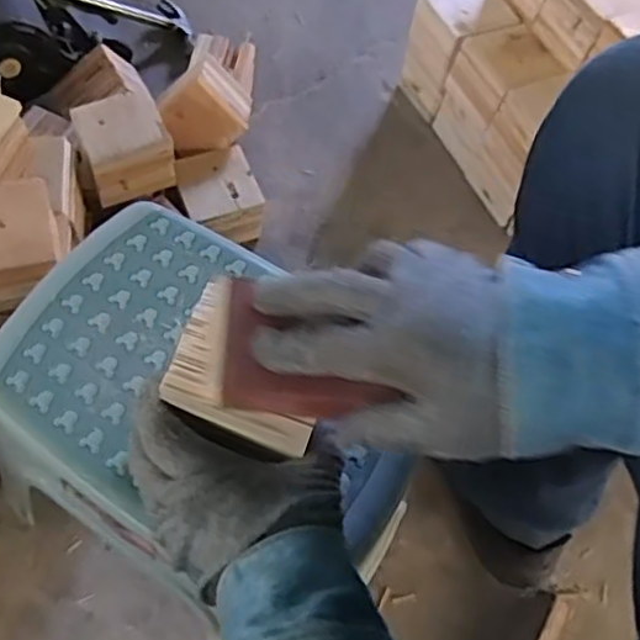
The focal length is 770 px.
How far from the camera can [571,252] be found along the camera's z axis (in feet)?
1.656

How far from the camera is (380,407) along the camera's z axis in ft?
1.350

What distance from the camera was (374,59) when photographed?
115.3 cm

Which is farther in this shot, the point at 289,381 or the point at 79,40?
the point at 79,40

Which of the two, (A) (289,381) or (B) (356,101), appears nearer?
(A) (289,381)

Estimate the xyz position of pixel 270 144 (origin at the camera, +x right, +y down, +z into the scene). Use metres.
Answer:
(-0.071, -0.249, 1.073)

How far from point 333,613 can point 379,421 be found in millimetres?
100

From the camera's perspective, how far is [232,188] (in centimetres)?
91.5

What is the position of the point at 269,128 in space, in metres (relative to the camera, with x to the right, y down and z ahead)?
(-0.073, -0.273, 1.080)

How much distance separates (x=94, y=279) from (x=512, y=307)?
0.330 m

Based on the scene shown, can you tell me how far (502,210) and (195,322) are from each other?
0.654 m

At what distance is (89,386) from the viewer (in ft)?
1.768

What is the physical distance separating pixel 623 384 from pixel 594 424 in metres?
0.023

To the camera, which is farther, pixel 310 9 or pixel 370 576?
pixel 310 9

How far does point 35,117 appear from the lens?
35.48 inches

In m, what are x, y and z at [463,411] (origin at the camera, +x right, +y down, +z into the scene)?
(0.068, 0.044, 0.383)

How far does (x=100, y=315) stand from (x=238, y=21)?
760 millimetres

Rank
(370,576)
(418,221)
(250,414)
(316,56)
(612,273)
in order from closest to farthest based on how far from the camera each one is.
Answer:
(612,273) → (250,414) → (370,576) → (418,221) → (316,56)

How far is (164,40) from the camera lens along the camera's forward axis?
3.663ft

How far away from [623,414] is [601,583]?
21.31 inches

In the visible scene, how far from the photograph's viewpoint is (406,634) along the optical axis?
0.787 metres

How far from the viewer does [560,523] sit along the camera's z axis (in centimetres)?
73.2

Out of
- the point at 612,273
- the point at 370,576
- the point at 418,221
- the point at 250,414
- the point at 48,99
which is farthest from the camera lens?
the point at 418,221
